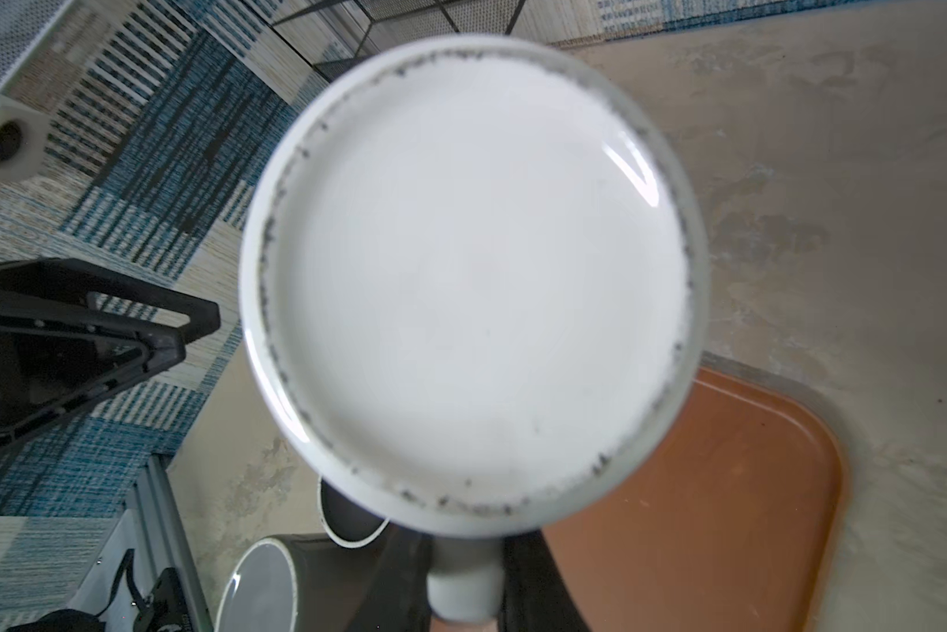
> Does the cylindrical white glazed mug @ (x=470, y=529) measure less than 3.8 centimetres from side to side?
nope
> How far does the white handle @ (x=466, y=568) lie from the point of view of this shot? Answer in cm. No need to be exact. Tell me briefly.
Estimated at 7 centimetres.
